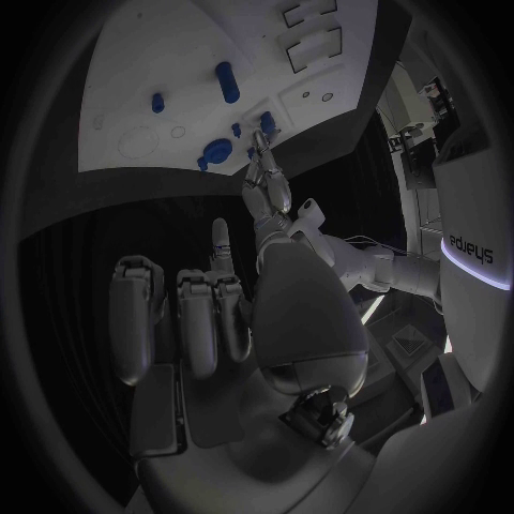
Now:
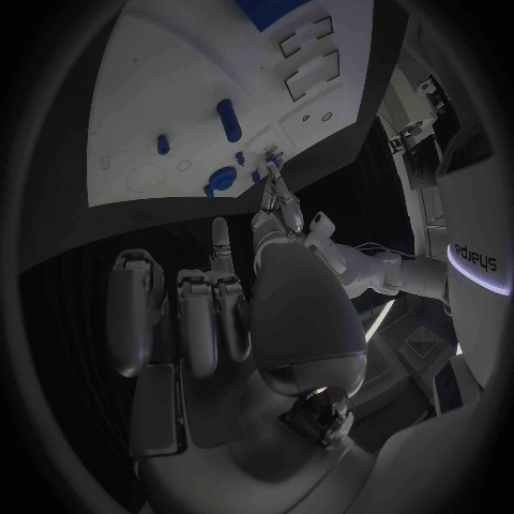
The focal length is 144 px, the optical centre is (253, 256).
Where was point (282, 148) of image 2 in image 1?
[280, 124]
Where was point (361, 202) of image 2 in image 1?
[356, 196]
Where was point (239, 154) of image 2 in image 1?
[235, 126]
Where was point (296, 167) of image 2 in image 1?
[293, 149]
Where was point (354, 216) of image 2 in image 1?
[349, 209]
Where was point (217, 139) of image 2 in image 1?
[214, 106]
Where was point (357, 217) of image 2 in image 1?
[351, 210]
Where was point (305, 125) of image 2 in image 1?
[305, 103]
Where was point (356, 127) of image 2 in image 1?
[355, 115]
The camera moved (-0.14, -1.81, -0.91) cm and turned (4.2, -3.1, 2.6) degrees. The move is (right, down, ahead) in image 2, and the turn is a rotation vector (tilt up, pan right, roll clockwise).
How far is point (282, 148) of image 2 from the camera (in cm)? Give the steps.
In image 1: (280, 124)
Lens distortion: too large to triangulate
Depth ≈ 26.8 cm
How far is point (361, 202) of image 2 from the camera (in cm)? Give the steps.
In image 1: (356, 196)
Lens distortion: too large to triangulate
Depth ≈ 113.7 cm
